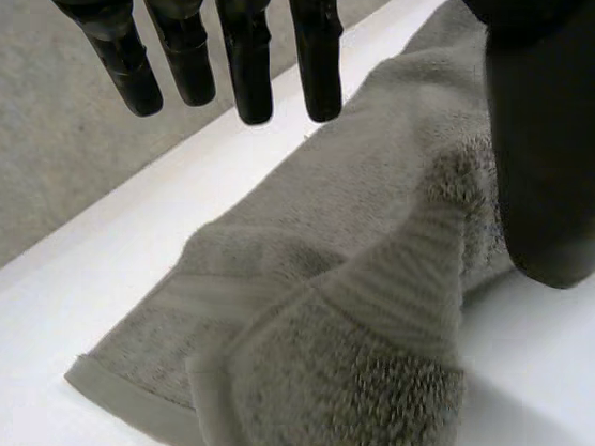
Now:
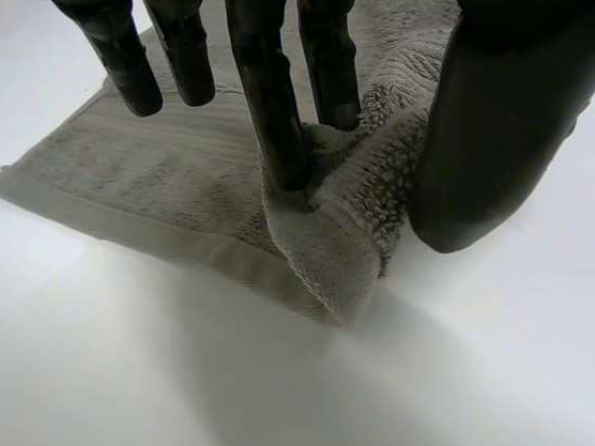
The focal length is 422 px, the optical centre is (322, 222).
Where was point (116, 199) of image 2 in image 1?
[175, 394]
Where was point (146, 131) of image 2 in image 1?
[212, 310]
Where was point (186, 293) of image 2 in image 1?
out of view
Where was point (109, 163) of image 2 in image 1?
[174, 348]
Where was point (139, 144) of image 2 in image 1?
[204, 326]
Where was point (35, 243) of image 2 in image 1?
out of view
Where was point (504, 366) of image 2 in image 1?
out of view
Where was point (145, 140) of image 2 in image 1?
[210, 321]
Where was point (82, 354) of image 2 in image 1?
out of view
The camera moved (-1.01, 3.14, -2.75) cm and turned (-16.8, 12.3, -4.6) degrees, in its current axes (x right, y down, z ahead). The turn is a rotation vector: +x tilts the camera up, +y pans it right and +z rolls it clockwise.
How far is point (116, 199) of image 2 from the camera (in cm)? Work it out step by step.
Same point in image 1: (175, 394)
Lens distortion: small
Without the rotation = (175, 394) rotated by (16.8, -12.3, 4.6) degrees = (69, 256)
Shift in y = 256 - 199 = 57 px
Pixels from centre = 256 - 222 = 34 px
Depth = (focal length * move down - pixels from centre * move ahead) / shift = (422 * 3.14 - 34 * (-2.75)) / 57 = (1325.08 - (-93.5)) / 57 = 1418.58 / 57 = 24.9 cm
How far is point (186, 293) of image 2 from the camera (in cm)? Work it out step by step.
Same point in image 1: out of view, so can't triangulate
Depth ≈ 19.4 cm
